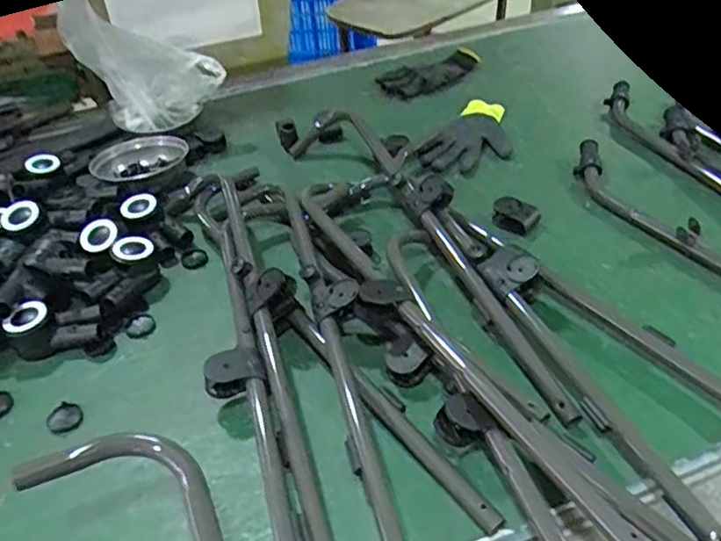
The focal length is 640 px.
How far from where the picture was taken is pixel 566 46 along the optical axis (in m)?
1.340

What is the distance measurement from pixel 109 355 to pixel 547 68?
0.985 m

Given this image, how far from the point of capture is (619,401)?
2.139 feet

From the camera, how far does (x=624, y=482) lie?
58.3 centimetres

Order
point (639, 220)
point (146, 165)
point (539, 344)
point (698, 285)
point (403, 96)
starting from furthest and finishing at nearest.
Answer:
point (403, 96) > point (146, 165) > point (639, 220) > point (698, 285) > point (539, 344)

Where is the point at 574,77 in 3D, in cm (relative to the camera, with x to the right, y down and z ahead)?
(41.5, -37.3, 123.0)

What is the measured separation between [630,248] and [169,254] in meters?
0.609

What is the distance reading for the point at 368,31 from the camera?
2.378 metres

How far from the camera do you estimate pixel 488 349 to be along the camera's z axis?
28.94 inches

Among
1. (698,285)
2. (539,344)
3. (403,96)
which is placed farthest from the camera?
(403,96)

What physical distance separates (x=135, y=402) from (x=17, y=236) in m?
0.315

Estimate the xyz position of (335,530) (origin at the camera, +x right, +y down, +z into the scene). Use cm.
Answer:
(-2.2, 23.0, 56.2)

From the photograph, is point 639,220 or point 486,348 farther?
point 639,220

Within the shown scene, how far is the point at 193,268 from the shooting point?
85.4cm

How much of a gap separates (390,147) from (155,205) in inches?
15.06

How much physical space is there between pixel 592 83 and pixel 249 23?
0.844m

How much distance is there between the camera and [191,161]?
107.2cm

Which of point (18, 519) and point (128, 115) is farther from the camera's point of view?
point (128, 115)

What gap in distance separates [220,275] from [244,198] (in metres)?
0.137

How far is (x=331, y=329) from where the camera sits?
0.679 m

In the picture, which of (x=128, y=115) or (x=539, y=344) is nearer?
(x=539, y=344)

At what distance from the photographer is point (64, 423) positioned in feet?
2.168

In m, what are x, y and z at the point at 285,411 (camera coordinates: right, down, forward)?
(-0.076, 0.143, 0.644)
